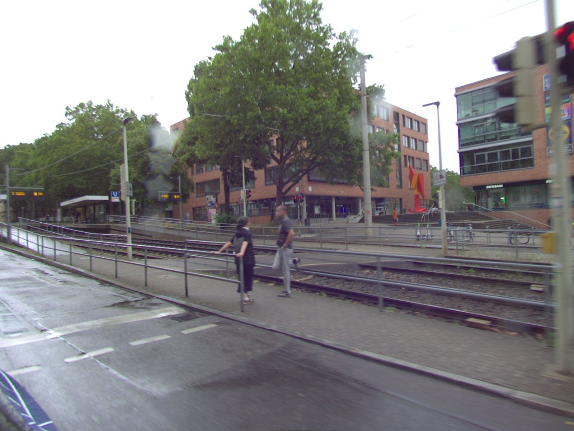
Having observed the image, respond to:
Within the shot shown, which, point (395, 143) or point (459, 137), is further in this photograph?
point (459, 137)

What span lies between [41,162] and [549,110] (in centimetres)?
6992

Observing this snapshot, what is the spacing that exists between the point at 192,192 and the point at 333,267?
39.0m

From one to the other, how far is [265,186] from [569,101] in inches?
1671

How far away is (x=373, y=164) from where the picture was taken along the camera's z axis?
89.4 ft

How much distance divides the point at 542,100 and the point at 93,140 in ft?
209

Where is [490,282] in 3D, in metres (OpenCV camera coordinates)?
(4.94, 1.59, 8.52)

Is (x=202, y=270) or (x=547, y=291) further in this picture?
(x=202, y=270)

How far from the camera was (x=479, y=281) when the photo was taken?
8.72 metres

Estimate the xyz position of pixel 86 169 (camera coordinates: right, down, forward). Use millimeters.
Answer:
(-28075, -6242, 51223)

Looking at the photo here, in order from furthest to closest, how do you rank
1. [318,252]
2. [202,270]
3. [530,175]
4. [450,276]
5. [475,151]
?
[475,151], [530,175], [202,270], [450,276], [318,252]

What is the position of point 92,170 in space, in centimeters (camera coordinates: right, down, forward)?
(-2762, -628, 5188)

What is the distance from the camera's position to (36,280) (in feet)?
33.2

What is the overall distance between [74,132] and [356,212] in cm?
4351

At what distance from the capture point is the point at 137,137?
4495 centimetres

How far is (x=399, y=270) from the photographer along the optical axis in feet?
33.9

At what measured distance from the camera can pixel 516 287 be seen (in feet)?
26.7

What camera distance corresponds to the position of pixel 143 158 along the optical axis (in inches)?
1666

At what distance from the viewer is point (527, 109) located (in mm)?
3350

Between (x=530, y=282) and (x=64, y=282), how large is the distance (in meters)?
12.0

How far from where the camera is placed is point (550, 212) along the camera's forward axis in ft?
118

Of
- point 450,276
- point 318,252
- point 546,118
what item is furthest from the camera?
point 450,276
